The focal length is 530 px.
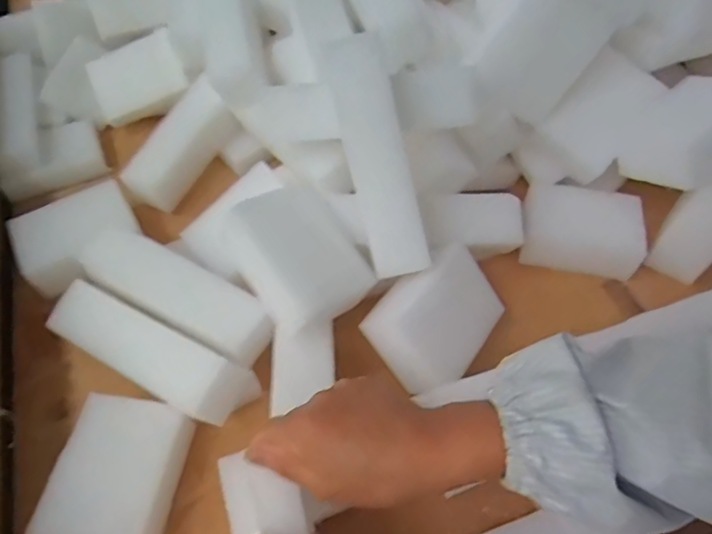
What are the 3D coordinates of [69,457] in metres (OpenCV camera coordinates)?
(-0.217, 0.144, 0.402)

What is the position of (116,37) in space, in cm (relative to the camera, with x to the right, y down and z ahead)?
(-31.9, -30.6, 70.8)

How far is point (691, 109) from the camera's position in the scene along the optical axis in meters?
0.507

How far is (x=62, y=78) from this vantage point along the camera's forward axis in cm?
68.3

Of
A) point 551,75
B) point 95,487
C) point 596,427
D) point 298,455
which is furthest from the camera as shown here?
point 551,75

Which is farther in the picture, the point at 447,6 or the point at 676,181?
the point at 447,6

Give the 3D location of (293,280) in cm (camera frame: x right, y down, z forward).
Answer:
(-5.1, 1.1, 43.8)

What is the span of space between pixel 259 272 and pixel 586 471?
0.280 metres

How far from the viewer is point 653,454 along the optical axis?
0.879 ft

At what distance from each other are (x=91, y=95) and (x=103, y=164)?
0.334ft

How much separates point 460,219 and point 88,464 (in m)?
0.372

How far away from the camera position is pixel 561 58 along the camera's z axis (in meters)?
0.539

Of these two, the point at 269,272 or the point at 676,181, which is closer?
the point at 269,272

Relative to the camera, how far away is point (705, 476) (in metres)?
0.259

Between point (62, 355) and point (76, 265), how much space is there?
0.089m

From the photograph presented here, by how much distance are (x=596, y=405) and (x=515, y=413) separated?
0.136 feet

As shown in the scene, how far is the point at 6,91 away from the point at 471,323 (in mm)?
627

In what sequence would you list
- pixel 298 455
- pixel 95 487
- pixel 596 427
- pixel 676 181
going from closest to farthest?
1. pixel 596 427
2. pixel 298 455
3. pixel 95 487
4. pixel 676 181

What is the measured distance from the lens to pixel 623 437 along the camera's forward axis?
274mm

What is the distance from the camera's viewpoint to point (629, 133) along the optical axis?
0.534 m

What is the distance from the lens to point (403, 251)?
44.8cm

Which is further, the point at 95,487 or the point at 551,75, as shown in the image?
the point at 551,75

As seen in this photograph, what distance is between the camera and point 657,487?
0.881ft
